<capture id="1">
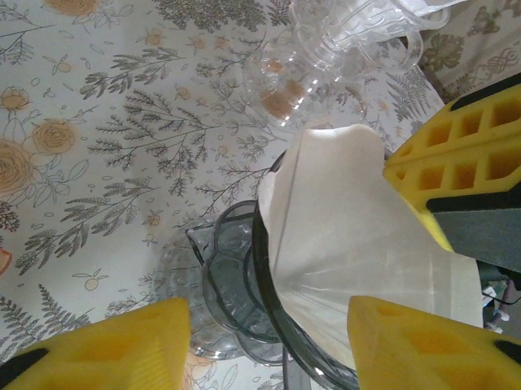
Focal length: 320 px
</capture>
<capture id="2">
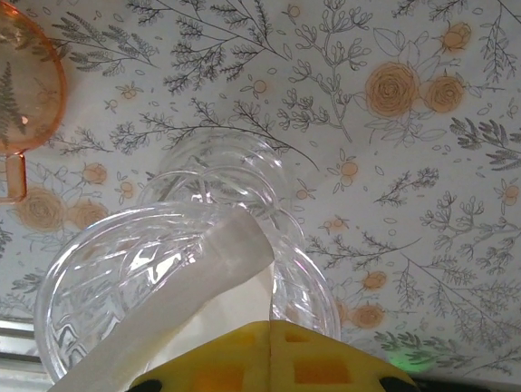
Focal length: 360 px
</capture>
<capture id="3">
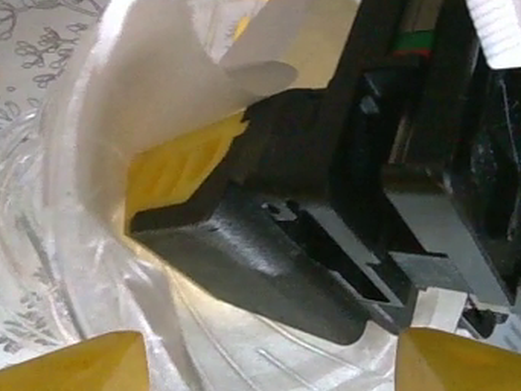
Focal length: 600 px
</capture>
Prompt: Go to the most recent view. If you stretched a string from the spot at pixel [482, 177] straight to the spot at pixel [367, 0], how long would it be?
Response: 3.6 centimeters

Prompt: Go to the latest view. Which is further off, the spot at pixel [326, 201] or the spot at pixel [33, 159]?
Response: the spot at pixel [33, 159]

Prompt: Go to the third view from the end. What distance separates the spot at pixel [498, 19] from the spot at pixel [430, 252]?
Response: 56.1 centimeters

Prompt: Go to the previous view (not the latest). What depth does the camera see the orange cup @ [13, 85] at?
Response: 25.8 centimeters

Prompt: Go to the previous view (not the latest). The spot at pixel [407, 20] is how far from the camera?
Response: 24.7 centimeters

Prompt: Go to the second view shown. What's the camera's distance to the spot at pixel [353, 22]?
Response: 24.7 centimeters

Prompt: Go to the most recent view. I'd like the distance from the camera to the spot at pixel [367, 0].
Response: 10.0 centimeters

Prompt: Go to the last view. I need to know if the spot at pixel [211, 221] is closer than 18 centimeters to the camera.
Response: yes

